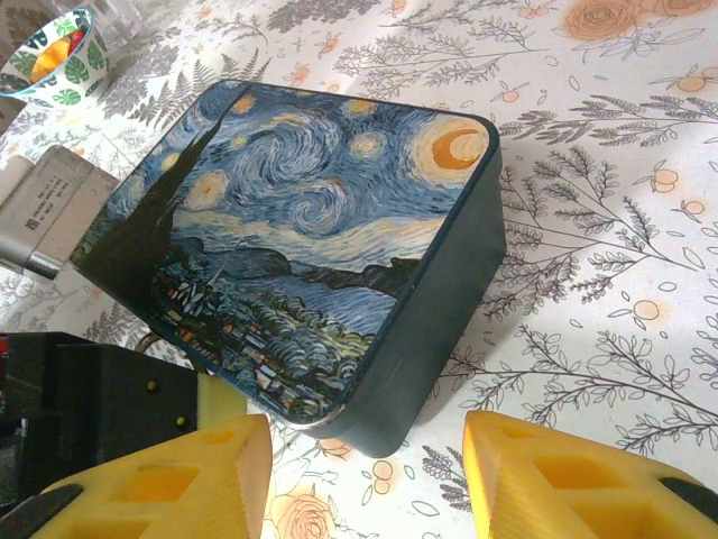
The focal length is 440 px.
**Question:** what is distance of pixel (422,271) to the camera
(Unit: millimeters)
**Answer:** About 142 millimeters.

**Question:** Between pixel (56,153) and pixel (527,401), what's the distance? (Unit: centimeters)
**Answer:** About 20.2 centimeters.

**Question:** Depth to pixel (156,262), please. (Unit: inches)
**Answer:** About 7.5 inches.

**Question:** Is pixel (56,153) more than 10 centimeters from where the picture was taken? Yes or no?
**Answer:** Yes.

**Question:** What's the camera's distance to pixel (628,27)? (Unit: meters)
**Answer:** About 0.255 meters.

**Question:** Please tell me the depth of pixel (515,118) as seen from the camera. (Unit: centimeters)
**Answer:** About 25.4 centimeters.

